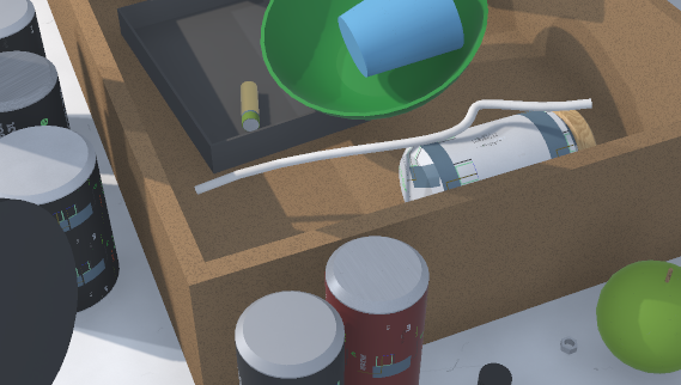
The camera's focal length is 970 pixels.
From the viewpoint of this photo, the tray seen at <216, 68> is 84.1 centimeters away.
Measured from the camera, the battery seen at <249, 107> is 77.8 centimeters away.
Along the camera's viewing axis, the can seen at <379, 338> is 49.4 centimeters out.
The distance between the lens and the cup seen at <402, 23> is 71.1 centimeters.
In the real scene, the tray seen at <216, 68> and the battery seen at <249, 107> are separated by 8.2 centimeters, point to point.
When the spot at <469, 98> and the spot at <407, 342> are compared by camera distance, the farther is the spot at <469, 98>.
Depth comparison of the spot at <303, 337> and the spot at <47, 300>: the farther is the spot at <303, 337>.
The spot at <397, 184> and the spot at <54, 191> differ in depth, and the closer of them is the spot at <54, 191>.
